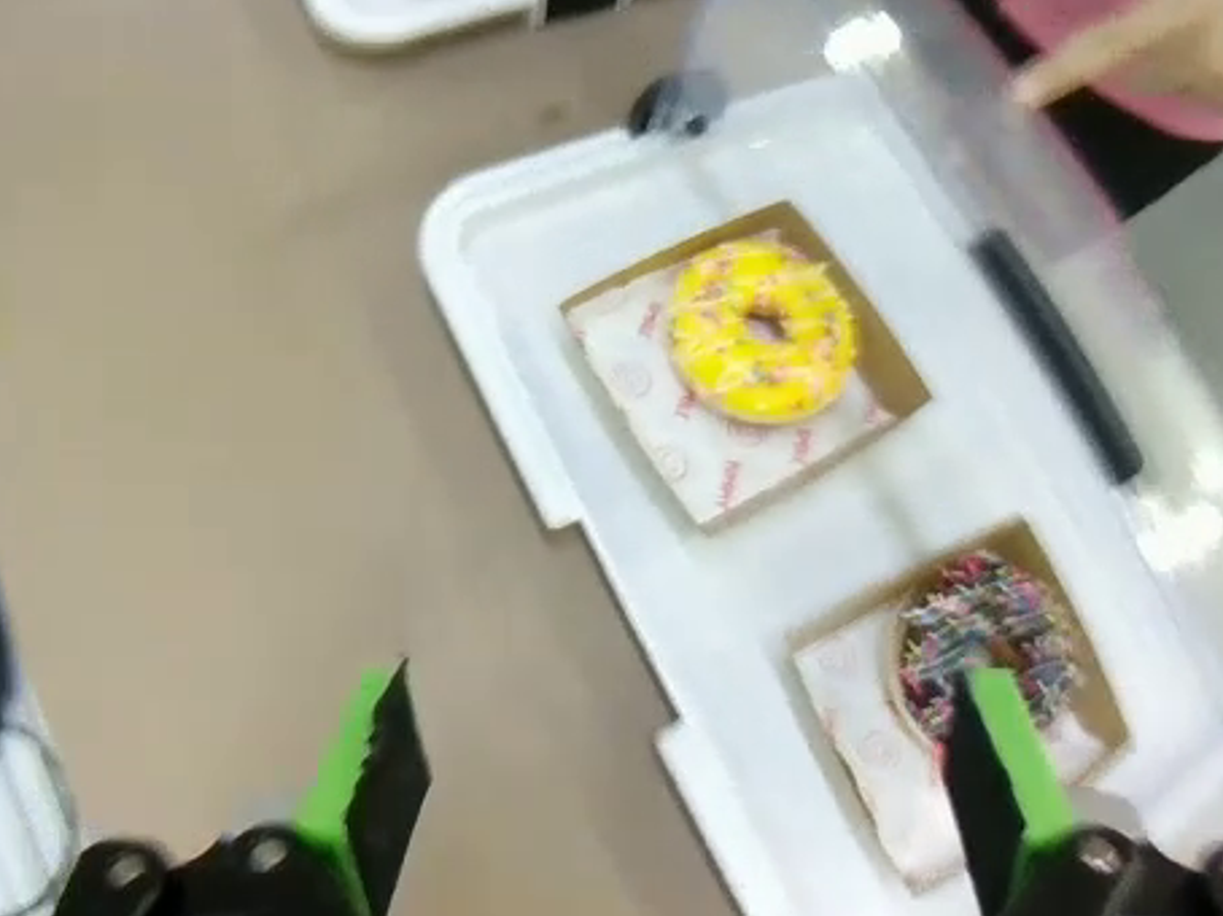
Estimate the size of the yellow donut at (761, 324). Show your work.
Actual size ≈ 9.2 cm
Edge pixels: (672, 331), (855, 331)
Size in pixels = 855 - 672 = 183 px
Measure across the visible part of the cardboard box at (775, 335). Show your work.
Actual size ≈ 13.9 cm
Edge pixels: (628, 428), (856, 285)
Size in pixels = sqrt((856 - 628)^2 + (428 - 285)^2) = 269 px
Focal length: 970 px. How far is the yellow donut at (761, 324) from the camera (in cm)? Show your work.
Distance from the camera = focal length * actual size / size in pixels = 970 * 9.2 / 183 = 48.8 cm
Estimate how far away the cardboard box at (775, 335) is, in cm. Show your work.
Distance from the camera = focal length * actual size / size in pixels = 970 * 13.9 / 269 = 50.1 cm
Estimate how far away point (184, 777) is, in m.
0.369
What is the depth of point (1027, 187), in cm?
33.7
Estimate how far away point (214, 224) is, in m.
0.462
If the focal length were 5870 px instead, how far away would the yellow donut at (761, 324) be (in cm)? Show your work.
Distance from the camera = focal length * actual size / size in pixels = 5870 * 9.2 / 183 = 295.1 cm
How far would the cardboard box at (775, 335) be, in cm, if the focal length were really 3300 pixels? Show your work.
Distance from the camera = focal length * actual size / size in pixels = 3300 * 13.9 / 269 = 170.5 cm
